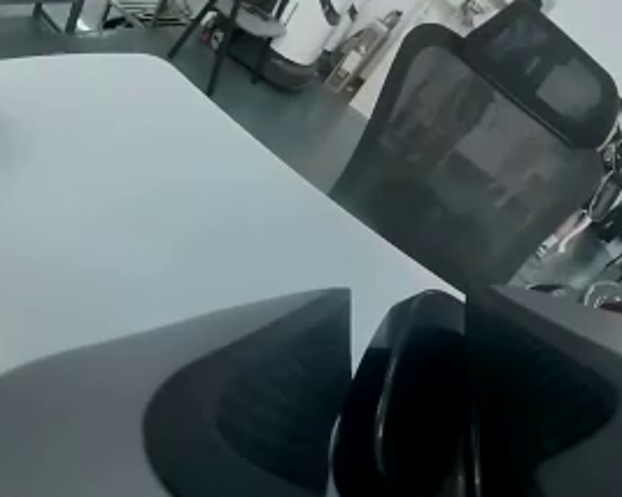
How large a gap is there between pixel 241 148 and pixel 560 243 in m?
3.690

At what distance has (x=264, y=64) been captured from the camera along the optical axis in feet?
7.022

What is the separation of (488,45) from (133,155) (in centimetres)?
56.2

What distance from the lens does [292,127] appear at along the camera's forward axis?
216.0 centimetres

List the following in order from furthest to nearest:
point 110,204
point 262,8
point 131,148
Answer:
point 262,8, point 131,148, point 110,204

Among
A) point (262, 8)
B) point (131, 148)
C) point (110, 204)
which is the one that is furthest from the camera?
point (262, 8)

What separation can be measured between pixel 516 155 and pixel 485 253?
0.712ft

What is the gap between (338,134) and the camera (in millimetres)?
2438

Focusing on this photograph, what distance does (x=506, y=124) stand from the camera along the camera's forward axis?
0.568m

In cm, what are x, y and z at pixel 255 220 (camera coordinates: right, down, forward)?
(-5.8, -2.8, 38.5)

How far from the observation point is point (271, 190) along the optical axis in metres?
0.424

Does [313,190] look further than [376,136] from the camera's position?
No

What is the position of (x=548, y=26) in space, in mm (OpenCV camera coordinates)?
(428, -380, 453)

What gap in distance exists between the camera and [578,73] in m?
0.477

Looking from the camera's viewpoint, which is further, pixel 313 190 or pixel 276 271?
pixel 313 190

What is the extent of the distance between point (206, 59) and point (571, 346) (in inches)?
95.78

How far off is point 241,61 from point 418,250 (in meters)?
2.042

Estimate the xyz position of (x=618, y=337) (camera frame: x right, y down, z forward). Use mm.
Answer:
(70, 28, 69)

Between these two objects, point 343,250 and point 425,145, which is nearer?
point 343,250

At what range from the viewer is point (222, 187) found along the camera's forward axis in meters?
0.387

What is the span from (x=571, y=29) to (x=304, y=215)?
3.483 meters

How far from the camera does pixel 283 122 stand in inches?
83.76

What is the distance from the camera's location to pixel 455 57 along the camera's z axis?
531mm
